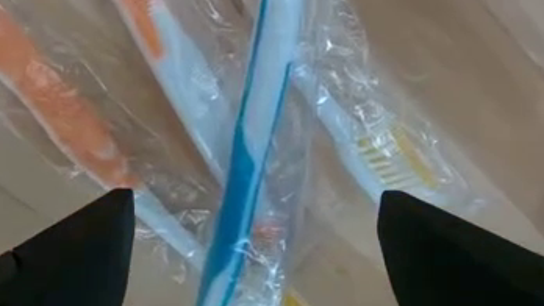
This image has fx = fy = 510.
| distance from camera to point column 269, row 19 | 11 cm. |
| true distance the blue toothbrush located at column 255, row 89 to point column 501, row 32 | 9 cm. |
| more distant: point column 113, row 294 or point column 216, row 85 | Point column 216, row 85. |
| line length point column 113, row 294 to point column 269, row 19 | 6 cm. |
